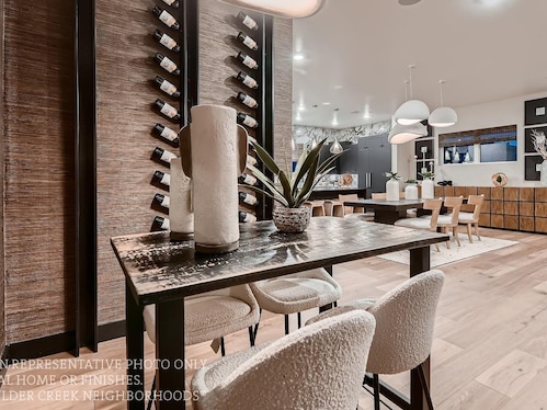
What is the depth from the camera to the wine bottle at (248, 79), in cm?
256.4
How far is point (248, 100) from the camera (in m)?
2.580
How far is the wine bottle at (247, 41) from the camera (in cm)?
257.1
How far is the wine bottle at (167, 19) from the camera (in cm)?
221.5
